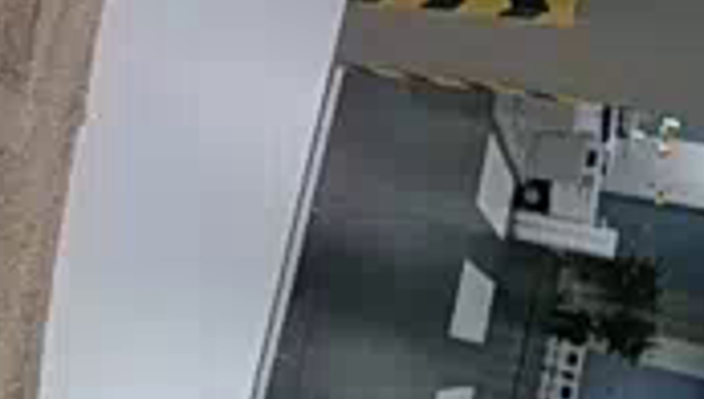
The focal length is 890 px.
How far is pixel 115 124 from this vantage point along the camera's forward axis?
0.333 metres

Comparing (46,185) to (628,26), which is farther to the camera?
(628,26)

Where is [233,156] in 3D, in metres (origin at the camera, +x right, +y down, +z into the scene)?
(-0.060, -0.021, 0.443)

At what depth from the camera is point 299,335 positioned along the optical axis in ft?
11.340

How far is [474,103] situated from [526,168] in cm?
255.3

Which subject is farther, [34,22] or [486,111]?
[486,111]

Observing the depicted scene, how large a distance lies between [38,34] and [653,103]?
2.614 meters

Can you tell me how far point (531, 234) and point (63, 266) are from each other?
29.019ft

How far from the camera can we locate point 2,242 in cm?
26.1

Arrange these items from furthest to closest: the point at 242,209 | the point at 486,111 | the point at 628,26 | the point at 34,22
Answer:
1. the point at 486,111
2. the point at 628,26
3. the point at 242,209
4. the point at 34,22

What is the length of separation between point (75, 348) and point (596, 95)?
2.516m

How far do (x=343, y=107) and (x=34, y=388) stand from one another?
3.155 metres

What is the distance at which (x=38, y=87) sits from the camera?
10.32 inches

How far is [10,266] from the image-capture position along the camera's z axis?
26.7cm

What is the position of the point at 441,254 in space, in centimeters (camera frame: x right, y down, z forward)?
(51.3, 32.4, 576.9)

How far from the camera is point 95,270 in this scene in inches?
13.53

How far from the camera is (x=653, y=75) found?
8.031 feet

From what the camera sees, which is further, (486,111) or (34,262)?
(486,111)

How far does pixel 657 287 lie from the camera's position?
43.254 feet

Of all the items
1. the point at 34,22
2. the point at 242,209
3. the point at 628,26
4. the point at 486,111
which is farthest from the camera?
the point at 486,111

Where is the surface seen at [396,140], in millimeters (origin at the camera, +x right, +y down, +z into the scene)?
(189, -282, 4271)

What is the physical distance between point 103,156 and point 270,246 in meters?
0.192

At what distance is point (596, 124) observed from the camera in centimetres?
852.6
